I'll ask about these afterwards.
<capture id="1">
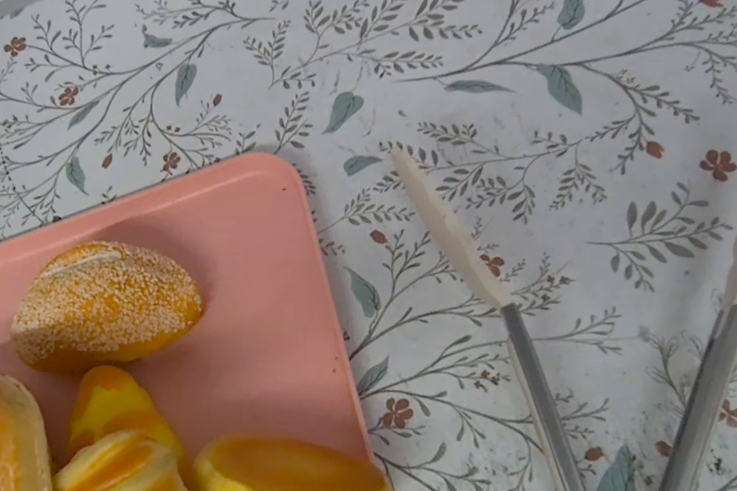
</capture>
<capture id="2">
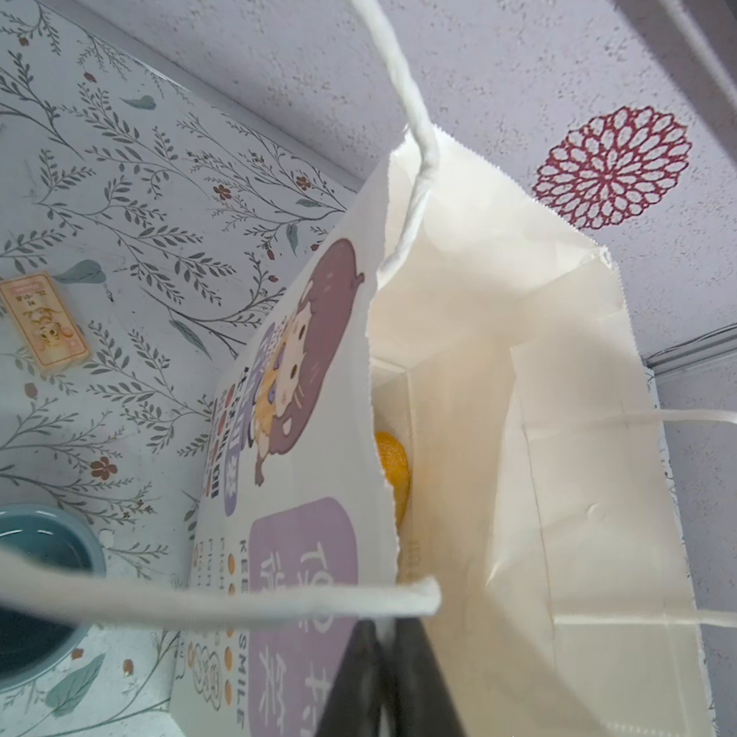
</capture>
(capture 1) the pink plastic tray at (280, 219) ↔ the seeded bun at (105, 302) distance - 11.3 cm
